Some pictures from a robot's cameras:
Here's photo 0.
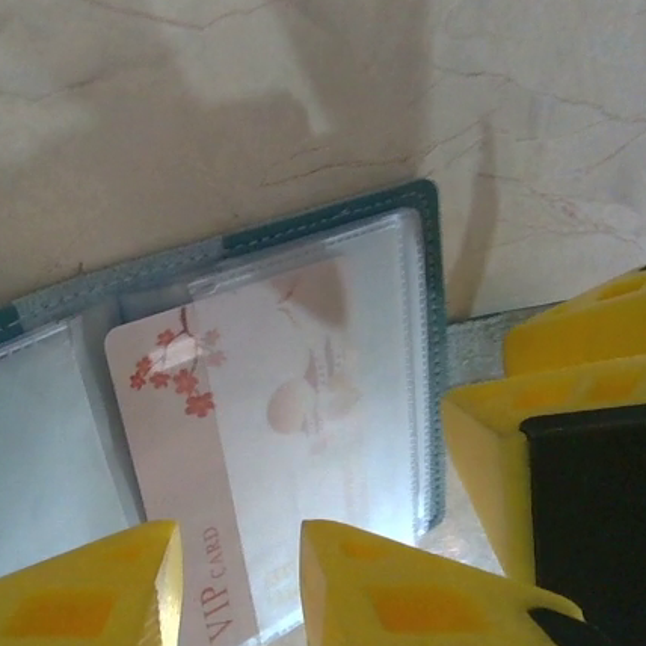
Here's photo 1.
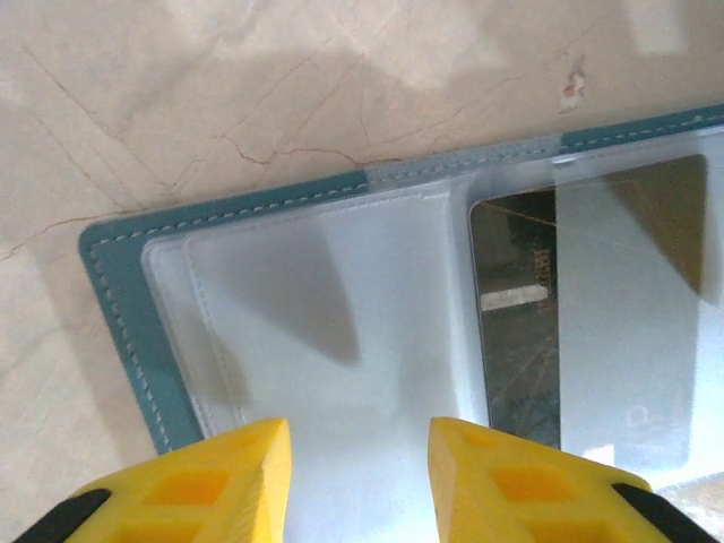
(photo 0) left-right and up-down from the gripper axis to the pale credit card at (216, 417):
0.5 centimeters to the left and 0.2 centimeters up
